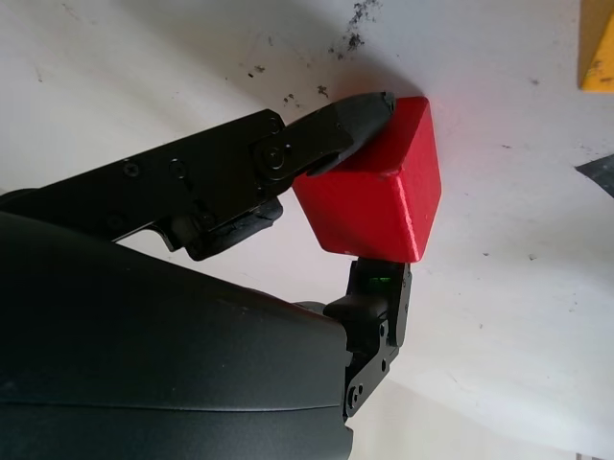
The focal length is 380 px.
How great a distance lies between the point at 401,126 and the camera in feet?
0.425

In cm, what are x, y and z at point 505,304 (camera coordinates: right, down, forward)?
(13.6, 5.2, 26.9)

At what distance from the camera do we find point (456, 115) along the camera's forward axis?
0.150 m

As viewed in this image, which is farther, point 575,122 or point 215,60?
point 215,60

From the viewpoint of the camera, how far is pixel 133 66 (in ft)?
0.644

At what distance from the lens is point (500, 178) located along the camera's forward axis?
0.558 ft

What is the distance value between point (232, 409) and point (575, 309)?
0.254 metres

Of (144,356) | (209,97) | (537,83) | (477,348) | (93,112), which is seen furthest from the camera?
(477,348)

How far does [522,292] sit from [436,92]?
0.166 meters

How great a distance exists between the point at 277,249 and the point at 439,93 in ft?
0.714

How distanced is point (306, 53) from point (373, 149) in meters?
0.056

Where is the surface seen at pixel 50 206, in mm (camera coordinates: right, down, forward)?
(-47, -4, 66)

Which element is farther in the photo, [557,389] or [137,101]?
[557,389]

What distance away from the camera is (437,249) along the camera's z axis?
0.241m

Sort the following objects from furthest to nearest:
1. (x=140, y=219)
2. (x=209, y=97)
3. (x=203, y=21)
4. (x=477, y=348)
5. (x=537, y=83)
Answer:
(x=477, y=348)
(x=209, y=97)
(x=203, y=21)
(x=537, y=83)
(x=140, y=219)

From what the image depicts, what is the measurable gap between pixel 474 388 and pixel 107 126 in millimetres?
489

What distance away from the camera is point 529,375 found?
37.1 centimetres

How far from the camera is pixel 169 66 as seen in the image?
186 mm

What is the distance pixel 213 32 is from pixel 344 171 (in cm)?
9.2

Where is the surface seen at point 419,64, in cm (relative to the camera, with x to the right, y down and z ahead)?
(3.8, -6.1, 13.7)

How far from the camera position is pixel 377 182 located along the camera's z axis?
118 mm

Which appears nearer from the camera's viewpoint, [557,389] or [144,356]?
[144,356]

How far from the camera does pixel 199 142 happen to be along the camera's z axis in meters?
0.084
